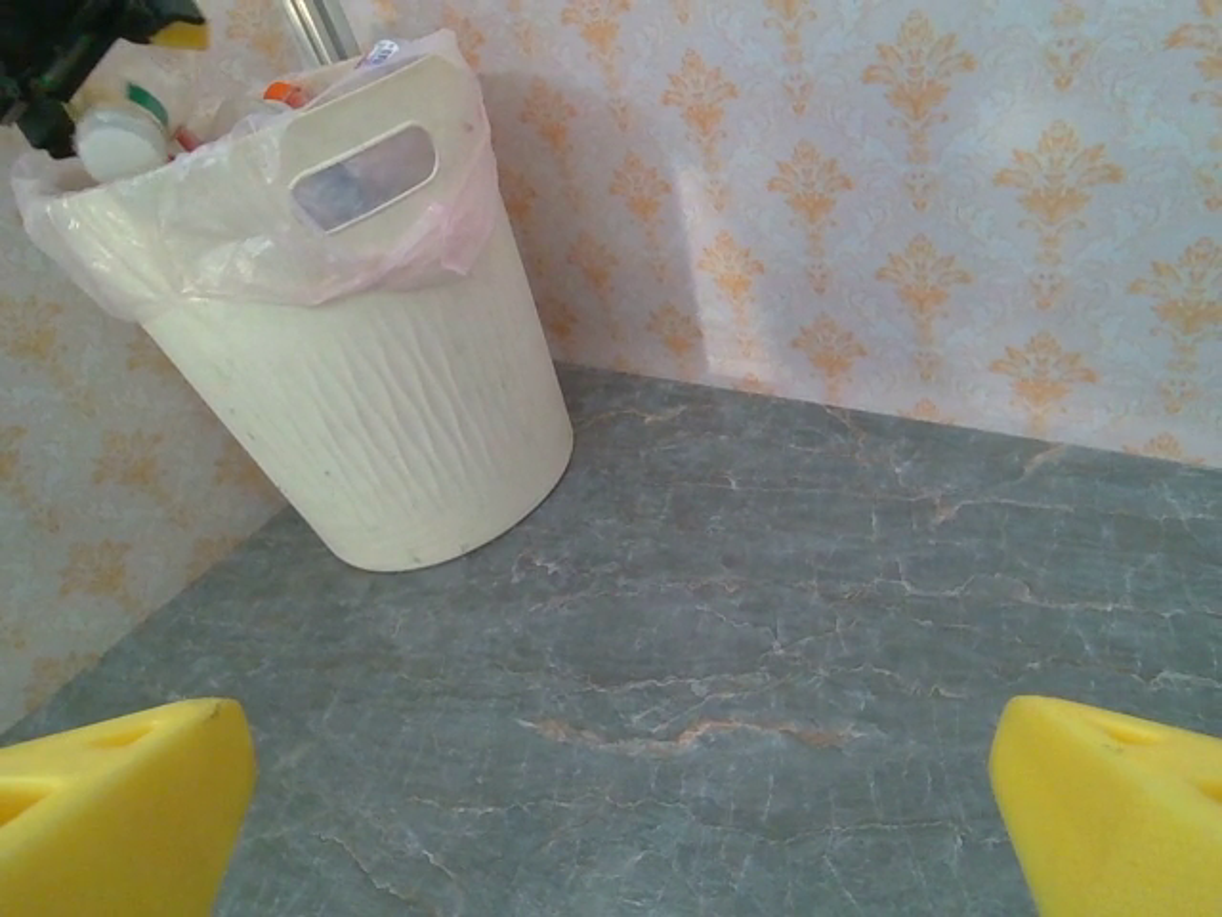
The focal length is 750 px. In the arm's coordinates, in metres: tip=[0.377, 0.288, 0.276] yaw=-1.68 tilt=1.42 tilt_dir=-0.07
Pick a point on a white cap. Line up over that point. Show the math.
White cap: pixel (121, 142)
Going straight down, the gripper lands: below the image
Offset right in the image: about -0.248 m
Offset up in the image: about 0.348 m
Image right, in the arm's axes = (cos(yaw), sin(yaw)) = (cos(-1.68), sin(-1.68)) = (-0.109, -0.994)
Image up, in the arm's axes = (-sin(yaw), cos(yaw)) = (0.994, -0.109)
Move = offset right * image right + offset up * image up = -0.248 * (-0.109, -0.994) + 0.348 * (0.994, -0.109) = (0.373, 0.209) m
Target = tip + move = (0.377, 0.288) + (0.373, 0.209) = (0.750, 0.497) m
Length of the move = sqrt(0.373^2 + 0.209^2) = 0.428 m
Already lined up (within 0.02 m)? 0.428 >= 0.02, so no
